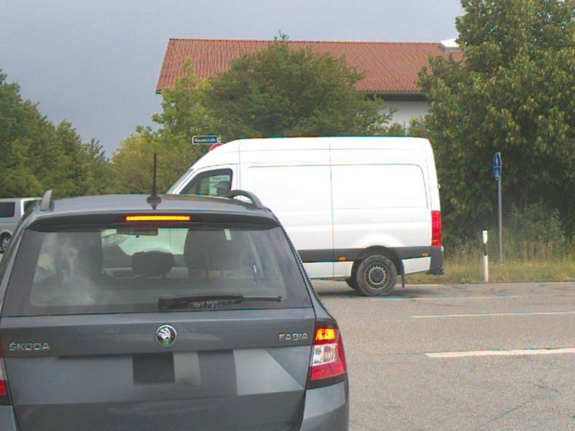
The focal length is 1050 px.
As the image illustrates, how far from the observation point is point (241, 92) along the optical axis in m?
37.2

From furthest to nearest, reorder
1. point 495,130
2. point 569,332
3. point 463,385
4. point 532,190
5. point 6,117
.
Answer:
1. point 6,117
2. point 532,190
3. point 495,130
4. point 569,332
5. point 463,385

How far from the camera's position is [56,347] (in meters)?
3.84

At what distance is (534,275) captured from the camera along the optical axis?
21.4 metres

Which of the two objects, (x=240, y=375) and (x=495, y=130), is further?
(x=495, y=130)

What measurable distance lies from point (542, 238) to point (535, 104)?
3814 millimetres

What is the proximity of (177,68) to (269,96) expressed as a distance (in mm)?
15989

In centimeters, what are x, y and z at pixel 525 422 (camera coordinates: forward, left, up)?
(694, -158, -131)

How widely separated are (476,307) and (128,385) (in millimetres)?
11672

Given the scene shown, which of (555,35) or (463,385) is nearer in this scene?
(463,385)

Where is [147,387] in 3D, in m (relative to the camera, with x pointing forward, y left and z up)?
(4.07, 0.52, -0.62)

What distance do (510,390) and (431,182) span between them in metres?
10.1

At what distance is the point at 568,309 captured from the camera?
14.5 meters

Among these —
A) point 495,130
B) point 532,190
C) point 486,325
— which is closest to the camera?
point 486,325

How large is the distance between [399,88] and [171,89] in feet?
32.6

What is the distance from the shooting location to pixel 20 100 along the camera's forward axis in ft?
151

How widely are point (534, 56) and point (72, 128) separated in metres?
52.2

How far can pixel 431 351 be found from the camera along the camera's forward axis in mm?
10203

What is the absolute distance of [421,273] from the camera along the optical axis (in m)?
17.8

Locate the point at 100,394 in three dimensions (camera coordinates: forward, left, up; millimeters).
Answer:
(3914, 667, -616)

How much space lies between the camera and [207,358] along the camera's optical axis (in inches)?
158

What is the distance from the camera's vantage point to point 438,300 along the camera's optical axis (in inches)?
652

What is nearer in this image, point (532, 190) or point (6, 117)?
point (532, 190)
